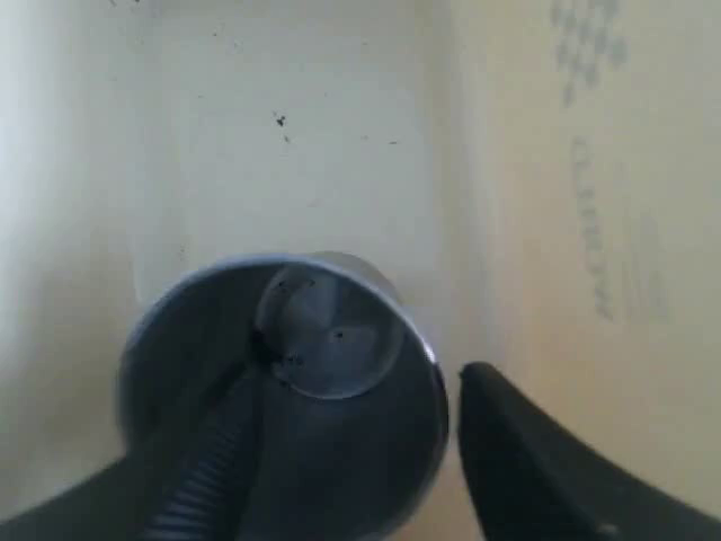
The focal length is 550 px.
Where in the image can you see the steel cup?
(339, 327)

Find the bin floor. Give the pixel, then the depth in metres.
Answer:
(328, 135), 0.219 metres

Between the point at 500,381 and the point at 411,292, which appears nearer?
the point at 500,381

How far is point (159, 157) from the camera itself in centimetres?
21.6

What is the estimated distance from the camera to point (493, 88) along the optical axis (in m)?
0.202

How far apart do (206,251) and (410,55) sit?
11.2cm

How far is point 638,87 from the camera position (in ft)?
0.424

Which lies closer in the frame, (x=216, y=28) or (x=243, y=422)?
(x=243, y=422)

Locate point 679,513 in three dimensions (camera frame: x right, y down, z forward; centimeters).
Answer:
(3.8, 3.2, 6.7)

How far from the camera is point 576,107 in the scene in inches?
6.11

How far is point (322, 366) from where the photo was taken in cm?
19.5

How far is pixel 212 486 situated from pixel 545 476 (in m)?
0.049

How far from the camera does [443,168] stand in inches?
8.66

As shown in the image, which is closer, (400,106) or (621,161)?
(621,161)

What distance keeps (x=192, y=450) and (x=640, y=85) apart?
4.76 inches

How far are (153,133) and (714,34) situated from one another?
0.602ft

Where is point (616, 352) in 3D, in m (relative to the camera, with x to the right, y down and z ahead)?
(0.069, 0.028, 0.149)

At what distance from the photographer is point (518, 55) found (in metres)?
0.184

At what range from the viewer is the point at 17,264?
160mm
